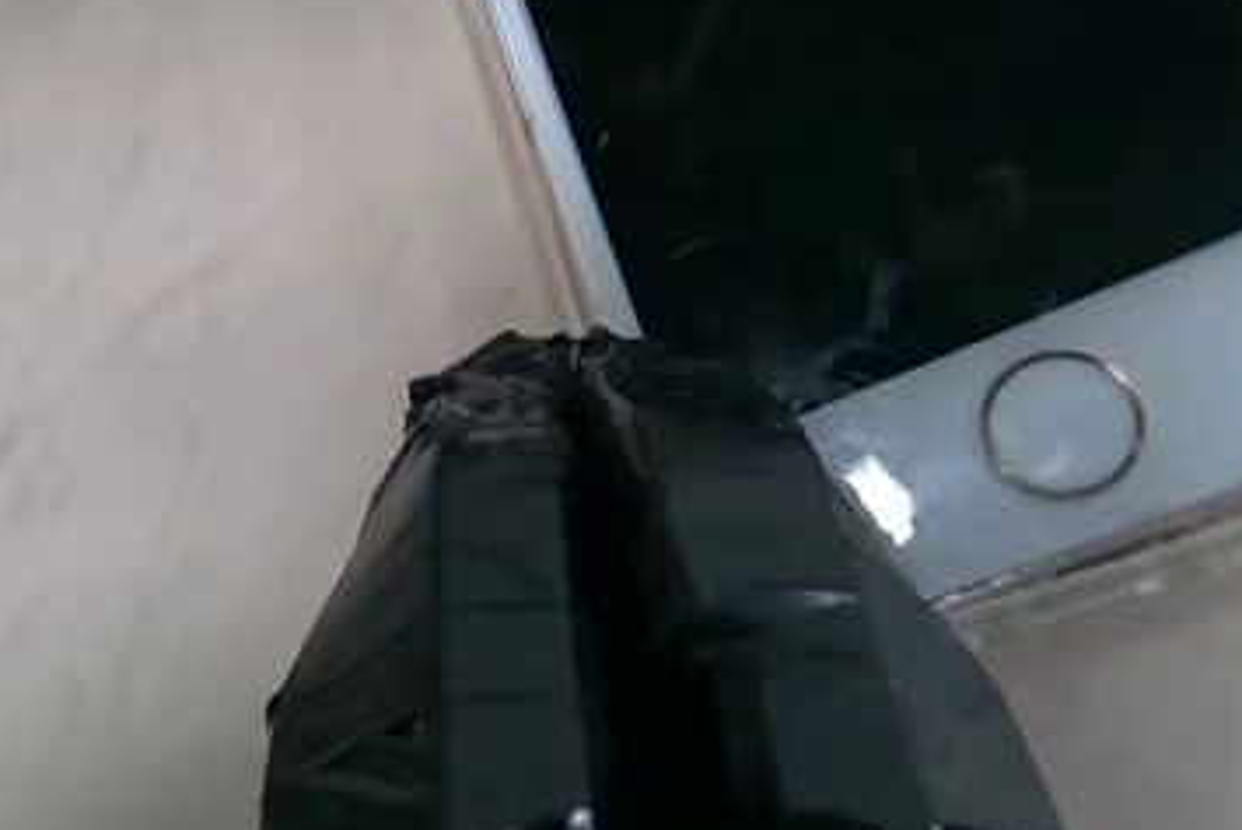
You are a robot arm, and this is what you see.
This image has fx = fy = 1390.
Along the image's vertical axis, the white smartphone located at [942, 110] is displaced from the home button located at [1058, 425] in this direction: up.
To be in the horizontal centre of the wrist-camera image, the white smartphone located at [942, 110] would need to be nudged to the left.
